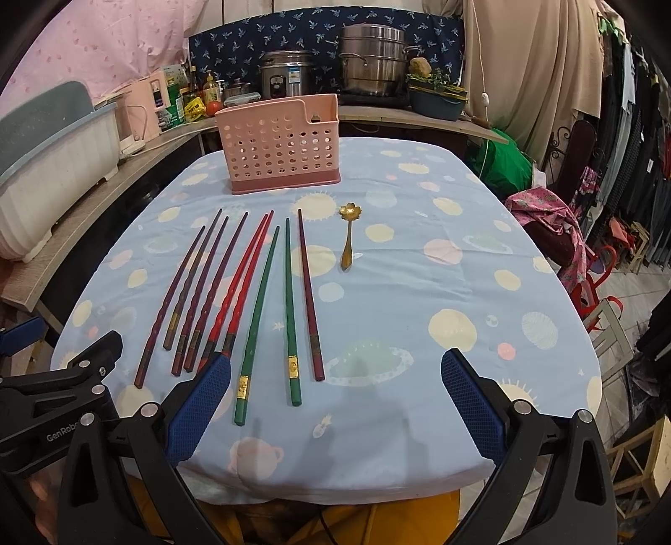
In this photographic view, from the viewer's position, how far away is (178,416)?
0.062 m

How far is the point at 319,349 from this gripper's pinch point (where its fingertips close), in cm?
7.9

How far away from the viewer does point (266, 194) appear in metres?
0.386

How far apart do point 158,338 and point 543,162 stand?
1.691 metres

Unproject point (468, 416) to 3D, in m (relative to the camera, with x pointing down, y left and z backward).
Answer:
(0.052, -0.051, -0.082)

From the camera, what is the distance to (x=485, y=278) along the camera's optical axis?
0.257m

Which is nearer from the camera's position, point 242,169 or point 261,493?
point 261,493

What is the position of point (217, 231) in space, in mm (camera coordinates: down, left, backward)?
(-70, 166, -329)

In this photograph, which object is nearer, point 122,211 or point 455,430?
point 455,430

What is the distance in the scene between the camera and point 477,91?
883 mm

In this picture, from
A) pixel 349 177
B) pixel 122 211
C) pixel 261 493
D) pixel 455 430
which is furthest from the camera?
pixel 122 211

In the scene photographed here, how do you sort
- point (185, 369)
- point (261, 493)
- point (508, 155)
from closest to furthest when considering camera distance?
point (261, 493)
point (185, 369)
point (508, 155)

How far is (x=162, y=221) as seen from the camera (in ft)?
1.177

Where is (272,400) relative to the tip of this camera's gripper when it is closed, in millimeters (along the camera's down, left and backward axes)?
(53, 50, -49)

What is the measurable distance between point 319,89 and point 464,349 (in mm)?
1429

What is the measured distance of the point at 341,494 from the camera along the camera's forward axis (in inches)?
5.18

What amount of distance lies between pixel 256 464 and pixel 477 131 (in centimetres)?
104.6

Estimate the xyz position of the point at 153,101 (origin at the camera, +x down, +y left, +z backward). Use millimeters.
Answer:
(-620, 632, -556)

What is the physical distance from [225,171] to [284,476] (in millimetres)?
540

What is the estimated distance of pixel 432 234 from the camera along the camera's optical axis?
309mm

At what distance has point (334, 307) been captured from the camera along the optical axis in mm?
239

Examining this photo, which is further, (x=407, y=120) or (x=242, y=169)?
(x=407, y=120)

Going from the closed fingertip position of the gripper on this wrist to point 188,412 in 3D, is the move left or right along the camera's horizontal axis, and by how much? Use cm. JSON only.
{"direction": "left", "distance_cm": 5.1}

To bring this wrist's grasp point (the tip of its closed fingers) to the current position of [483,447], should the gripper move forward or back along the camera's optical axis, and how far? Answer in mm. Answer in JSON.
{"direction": "back", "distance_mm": 64}

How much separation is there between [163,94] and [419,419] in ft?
3.492

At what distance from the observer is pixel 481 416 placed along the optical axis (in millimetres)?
71

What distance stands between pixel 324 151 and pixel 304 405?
0.351 metres
